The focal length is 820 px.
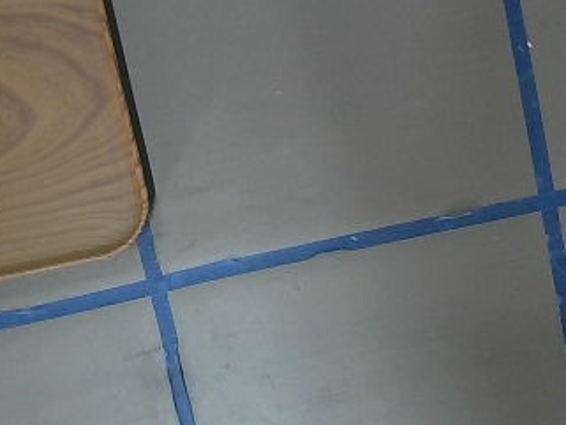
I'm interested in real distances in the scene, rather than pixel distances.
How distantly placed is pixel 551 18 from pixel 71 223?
308mm

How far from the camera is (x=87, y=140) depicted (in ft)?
1.612

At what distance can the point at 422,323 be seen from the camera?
0.491 meters

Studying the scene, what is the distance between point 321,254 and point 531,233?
0.127m

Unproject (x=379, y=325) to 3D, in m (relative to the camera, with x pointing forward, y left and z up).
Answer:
(0.491, -0.059, -0.069)

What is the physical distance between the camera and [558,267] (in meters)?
0.488

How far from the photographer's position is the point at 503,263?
0.488m

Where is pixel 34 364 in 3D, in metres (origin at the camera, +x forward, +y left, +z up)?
(0.499, 0.152, -0.093)

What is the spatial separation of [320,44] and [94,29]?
132 mm

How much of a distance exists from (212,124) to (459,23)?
0.157 meters

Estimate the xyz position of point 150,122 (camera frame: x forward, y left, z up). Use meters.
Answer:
(0.493, 0.079, 0.053)

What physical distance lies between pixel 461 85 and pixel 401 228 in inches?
3.59

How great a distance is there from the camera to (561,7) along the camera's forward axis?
48.4cm

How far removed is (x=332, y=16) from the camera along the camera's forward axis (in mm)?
489

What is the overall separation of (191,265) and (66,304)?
0.263 feet

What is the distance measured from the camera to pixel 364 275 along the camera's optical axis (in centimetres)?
49.1

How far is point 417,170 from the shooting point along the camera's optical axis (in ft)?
1.603

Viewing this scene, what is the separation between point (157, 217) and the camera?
1.622ft
